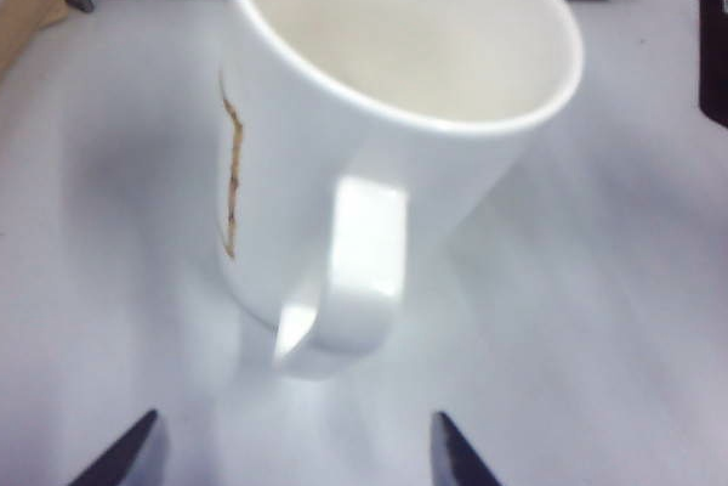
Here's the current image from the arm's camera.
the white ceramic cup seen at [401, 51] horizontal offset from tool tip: Right 2.4 cm.
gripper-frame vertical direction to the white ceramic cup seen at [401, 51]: Up.
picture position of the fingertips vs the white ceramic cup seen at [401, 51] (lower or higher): Lower.
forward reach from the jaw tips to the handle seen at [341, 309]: 1.9 cm.
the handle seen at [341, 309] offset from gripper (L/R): Right 0.7 cm.
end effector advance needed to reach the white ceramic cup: 10.4 cm.
